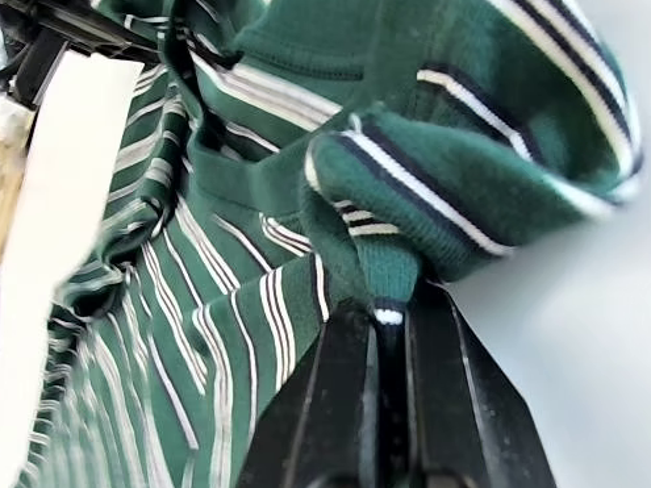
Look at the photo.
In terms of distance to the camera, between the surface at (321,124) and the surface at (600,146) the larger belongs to the surface at (321,124).
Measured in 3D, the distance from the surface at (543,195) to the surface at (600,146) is 14 mm.
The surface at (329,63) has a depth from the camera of 134 mm.
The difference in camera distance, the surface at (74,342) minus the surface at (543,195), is 265 mm.
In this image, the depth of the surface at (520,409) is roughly 56 mm.
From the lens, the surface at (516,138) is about 70 mm away.
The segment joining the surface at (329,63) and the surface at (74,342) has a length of 309 mm.
